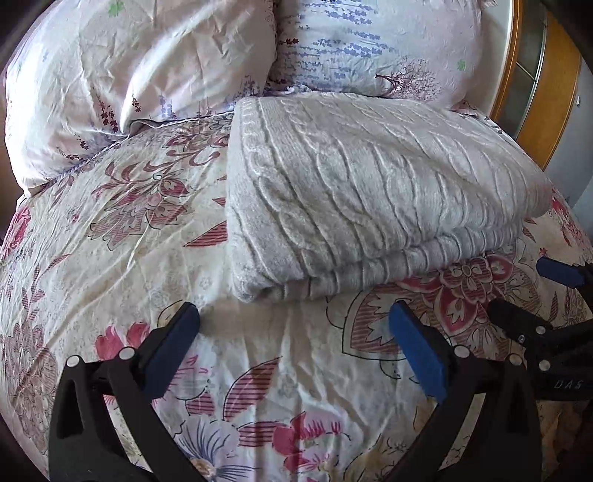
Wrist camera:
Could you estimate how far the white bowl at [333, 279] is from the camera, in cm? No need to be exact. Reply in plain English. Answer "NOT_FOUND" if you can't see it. NOT_FOUND
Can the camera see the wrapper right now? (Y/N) N.
